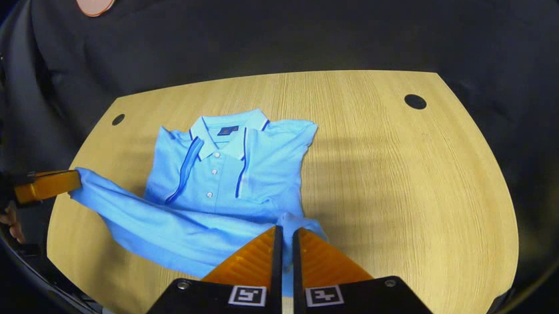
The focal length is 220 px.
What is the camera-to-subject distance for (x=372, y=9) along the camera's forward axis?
305 mm

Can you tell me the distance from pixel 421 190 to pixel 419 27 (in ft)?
1.299

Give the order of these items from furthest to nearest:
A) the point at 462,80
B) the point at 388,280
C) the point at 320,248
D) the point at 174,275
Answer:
the point at 462,80, the point at 174,275, the point at 320,248, the point at 388,280

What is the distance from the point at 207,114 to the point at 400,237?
46.7 centimetres

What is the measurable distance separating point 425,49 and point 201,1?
0.540 metres

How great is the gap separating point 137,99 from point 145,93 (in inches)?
1.47

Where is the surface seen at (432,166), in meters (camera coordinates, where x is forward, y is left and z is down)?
(0.294, -0.256, 0.025)

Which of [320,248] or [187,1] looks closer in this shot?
[320,248]

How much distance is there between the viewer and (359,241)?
252mm

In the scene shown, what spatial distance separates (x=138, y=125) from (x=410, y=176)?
0.633 metres

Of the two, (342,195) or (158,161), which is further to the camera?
(158,161)

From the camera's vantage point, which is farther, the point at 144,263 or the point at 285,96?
the point at 285,96

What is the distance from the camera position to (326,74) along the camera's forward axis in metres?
0.496

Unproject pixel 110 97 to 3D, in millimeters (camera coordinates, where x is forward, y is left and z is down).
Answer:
(594, 647, -233)

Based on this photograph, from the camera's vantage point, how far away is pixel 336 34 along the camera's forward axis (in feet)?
1.264

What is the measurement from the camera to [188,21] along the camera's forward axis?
361 millimetres

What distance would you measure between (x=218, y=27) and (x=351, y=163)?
0.430 m

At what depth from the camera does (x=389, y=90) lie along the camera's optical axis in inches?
16.75

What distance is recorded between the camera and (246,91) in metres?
0.497

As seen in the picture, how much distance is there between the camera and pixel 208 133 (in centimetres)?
41.7

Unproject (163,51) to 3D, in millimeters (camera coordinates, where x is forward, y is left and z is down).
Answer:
(444, 316, -311)

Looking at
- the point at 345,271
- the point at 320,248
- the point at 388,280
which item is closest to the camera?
the point at 388,280

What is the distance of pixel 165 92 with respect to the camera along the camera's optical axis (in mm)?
570
